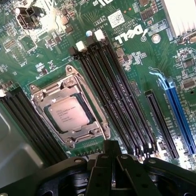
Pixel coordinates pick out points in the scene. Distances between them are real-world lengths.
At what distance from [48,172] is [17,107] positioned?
0.146 metres

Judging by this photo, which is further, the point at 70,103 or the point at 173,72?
the point at 70,103

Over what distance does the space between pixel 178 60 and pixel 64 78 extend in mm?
118

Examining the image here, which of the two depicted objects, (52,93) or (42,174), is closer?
(42,174)

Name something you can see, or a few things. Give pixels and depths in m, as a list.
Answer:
- green motherboard (48, 53): 0.176 m
- silvery cpu cover (70, 83): 0.178 m

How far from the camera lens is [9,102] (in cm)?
20.7

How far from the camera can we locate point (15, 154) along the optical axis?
0.712ft

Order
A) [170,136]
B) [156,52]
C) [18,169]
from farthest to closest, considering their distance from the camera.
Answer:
[18,169] > [170,136] > [156,52]

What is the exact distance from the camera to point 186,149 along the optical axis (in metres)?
0.191

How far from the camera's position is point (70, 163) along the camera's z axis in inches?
3.89

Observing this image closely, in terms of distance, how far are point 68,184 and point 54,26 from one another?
0.145 metres

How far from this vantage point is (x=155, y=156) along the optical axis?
0.190 metres

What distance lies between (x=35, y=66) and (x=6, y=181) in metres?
0.144

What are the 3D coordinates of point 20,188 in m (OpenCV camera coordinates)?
(-0.037, 0.043, 0.075)

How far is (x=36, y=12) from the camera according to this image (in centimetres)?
15.5

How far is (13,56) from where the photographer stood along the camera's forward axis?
7.29 inches

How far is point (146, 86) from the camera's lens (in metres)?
0.170

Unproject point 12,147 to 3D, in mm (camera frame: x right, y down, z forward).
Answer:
(-116, 67, 215)
